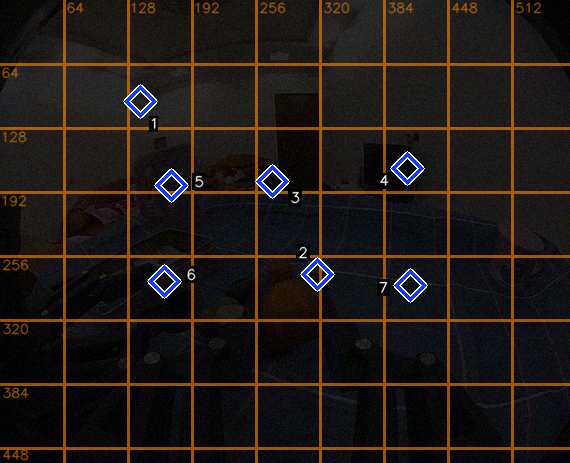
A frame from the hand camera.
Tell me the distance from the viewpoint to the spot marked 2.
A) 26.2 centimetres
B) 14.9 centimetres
A) 26.2 centimetres
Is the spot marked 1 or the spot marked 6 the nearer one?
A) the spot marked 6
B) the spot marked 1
A) the spot marked 6
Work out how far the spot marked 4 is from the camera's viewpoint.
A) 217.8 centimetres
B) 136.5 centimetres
B) 136.5 centimetres
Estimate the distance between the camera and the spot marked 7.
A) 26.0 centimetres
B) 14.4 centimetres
A) 26.0 centimetres
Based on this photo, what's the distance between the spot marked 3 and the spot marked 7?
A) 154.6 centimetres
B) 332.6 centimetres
B) 332.6 centimetres
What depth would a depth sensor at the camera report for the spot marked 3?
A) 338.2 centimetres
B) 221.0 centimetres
A) 338.2 centimetres
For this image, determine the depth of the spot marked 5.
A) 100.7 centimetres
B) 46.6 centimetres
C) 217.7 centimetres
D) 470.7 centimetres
B) 46.6 centimetres
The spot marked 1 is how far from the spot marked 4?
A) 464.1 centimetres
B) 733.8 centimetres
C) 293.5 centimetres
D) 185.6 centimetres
A) 464.1 centimetres
